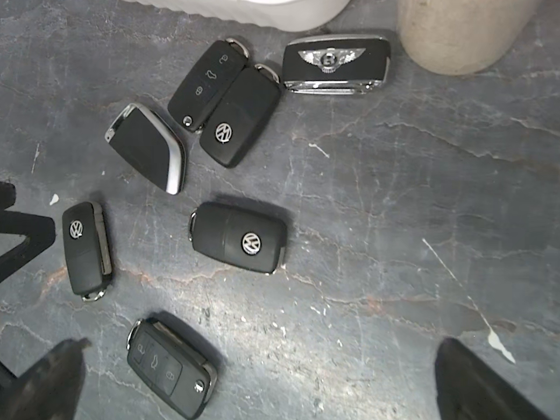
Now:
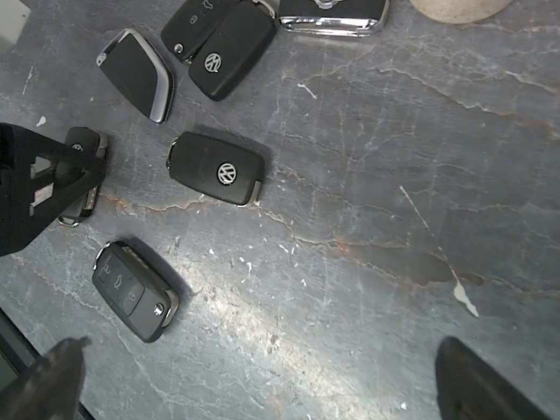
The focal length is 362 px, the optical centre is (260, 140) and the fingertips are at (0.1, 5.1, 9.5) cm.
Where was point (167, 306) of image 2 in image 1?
[207, 381]
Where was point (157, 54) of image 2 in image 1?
[165, 125]
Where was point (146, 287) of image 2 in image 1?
[183, 364]
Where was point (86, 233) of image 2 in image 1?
[114, 310]
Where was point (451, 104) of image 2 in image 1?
[461, 153]
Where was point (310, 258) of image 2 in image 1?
[342, 317]
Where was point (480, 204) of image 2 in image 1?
[502, 251]
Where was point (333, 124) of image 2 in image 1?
[349, 182]
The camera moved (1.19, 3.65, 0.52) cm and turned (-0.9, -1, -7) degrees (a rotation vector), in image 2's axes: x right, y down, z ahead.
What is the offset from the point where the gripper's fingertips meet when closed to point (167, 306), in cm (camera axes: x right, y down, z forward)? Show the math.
Match in image 1: (207, 381)
Lens distortion: small, but non-square pixels can throw off triangulation
Depth ≈ 22.4 cm
Right of the camera ≈ -5.8 cm
Down from the camera ≈ 9.6 cm
Offset = (right, down, depth) - fingertips = (-5.8, 9.6, 22.4) - (0.1, 5.1, 9.5) = (-5.9, 4.5, 12.9) cm
Would closing now pinch that exact spot? no
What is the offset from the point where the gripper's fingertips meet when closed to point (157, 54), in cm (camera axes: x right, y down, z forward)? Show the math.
Match in image 1: (165, 125)
Lens distortion: small, but non-square pixels can throw off triangulation
Depth ≈ 26.9 cm
Right of the camera ≈ -7.7 cm
Down from the camera ≈ -5.9 cm
Offset = (right, down, depth) - fingertips = (-7.7, -5.9, 26.9) - (0.1, 5.1, 9.5) = (-7.8, -11.0, 17.4) cm
Would closing now pinch that exact spot? no
